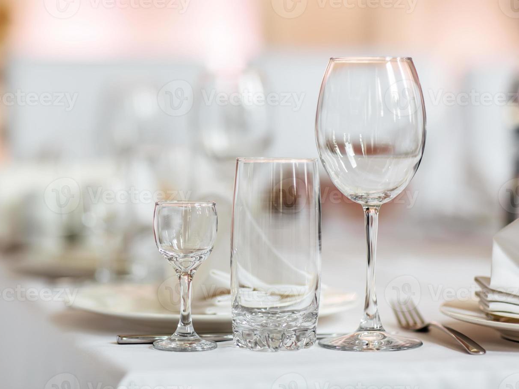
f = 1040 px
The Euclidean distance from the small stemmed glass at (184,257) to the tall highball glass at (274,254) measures 75 mm.
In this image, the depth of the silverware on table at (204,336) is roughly 835 mm.
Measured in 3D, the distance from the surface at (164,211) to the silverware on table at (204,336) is 112 mm.
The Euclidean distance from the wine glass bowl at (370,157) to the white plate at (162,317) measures 216 mm.
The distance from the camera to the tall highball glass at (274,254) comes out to 767 mm.
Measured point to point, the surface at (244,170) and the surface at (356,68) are 114 mm apart.
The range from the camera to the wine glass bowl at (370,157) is 788 mm.
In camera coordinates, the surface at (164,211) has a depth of 797 mm.
